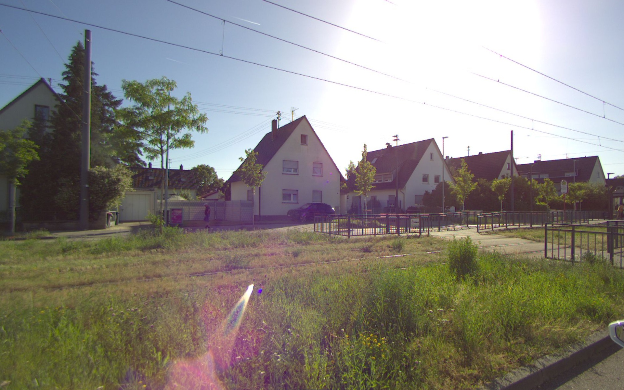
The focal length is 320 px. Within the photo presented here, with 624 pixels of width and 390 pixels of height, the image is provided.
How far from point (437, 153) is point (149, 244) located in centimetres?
3932

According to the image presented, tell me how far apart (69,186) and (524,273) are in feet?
70.5

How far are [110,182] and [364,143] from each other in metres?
17.7

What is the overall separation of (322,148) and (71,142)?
67.8ft

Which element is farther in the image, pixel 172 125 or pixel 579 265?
pixel 172 125

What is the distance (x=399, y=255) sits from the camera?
28.7 feet

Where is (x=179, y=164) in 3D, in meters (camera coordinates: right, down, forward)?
(-25.16, -5.83, 59.77)

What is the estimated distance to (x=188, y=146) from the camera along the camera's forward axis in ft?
37.7

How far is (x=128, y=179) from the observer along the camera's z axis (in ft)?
66.9

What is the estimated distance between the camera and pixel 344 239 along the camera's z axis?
1243 cm

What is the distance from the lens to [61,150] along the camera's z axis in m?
18.3

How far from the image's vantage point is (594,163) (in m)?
68.7

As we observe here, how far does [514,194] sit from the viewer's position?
138 feet

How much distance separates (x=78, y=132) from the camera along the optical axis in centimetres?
1931

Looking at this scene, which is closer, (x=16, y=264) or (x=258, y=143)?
(x=16, y=264)

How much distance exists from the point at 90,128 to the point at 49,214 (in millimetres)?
5552

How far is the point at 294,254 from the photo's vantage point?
28.3 feet

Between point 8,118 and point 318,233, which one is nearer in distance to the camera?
point 318,233

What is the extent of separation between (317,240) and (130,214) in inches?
892

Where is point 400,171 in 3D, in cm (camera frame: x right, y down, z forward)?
(1081, -314, 4032)

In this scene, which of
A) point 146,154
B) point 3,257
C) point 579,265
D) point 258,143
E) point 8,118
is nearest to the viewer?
point 579,265

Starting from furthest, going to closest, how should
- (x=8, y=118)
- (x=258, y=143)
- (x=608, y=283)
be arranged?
(x=258, y=143), (x=8, y=118), (x=608, y=283)

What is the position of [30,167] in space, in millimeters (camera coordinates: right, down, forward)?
(-15484, -1576, 17474)
